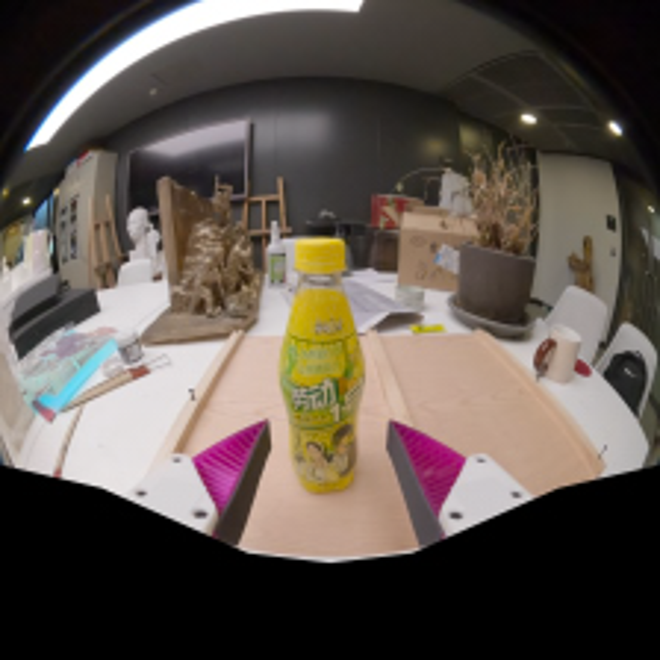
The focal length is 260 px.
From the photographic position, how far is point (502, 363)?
425 millimetres

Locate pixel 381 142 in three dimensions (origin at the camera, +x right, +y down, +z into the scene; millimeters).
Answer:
(524, -1909, 2089)

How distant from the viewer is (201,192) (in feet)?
6.65

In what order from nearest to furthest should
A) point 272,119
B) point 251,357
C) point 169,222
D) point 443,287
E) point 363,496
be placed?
point 363,496 < point 251,357 < point 169,222 < point 443,287 < point 272,119

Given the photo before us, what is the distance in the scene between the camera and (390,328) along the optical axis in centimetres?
57.8

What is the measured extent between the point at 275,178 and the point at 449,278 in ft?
6.77

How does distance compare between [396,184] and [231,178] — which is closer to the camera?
[231,178]

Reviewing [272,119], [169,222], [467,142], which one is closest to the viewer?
[169,222]

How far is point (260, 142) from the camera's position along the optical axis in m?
1.97

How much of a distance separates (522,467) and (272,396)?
0.36 metres

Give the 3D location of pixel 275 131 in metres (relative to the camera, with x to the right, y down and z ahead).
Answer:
(-0.543, -1.960, 1.936)

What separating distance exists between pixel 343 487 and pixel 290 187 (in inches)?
100.00

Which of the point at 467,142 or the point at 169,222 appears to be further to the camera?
the point at 467,142

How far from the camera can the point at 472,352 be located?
18.53 inches

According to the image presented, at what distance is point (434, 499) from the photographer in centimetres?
7.6

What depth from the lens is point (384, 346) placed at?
50.0 cm

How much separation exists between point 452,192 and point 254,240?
194.9cm

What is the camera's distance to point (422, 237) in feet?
2.69

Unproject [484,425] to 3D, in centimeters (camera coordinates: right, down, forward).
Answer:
(21.0, 13.1, 28.7)

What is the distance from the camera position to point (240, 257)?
643 mm

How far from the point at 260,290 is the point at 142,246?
2.11 m

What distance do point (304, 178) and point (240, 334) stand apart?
2227 mm

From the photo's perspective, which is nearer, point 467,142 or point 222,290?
point 222,290
